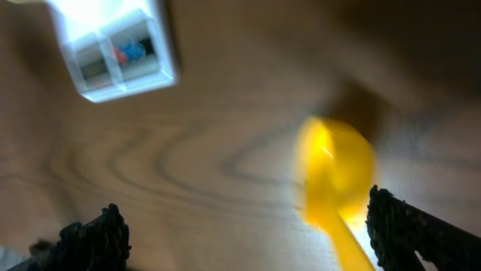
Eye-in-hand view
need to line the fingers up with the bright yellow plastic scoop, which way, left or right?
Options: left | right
right
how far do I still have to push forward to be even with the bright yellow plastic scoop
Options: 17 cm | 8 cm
8 cm
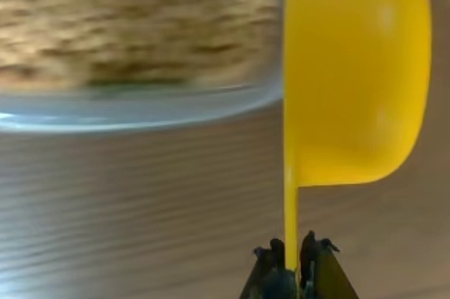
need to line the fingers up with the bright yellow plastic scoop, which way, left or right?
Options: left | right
right
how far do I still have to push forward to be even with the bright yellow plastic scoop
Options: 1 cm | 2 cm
2 cm
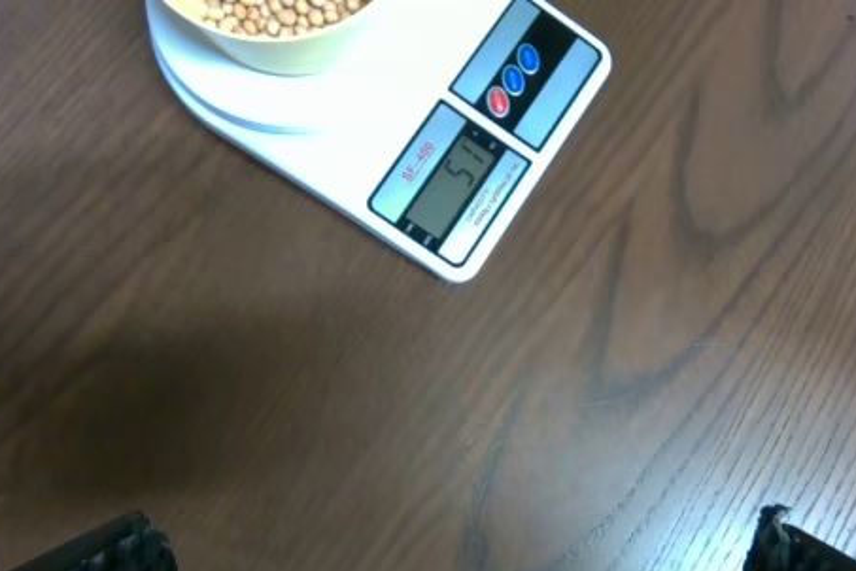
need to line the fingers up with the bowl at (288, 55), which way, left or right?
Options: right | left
left
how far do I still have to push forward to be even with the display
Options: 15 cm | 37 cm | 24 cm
24 cm
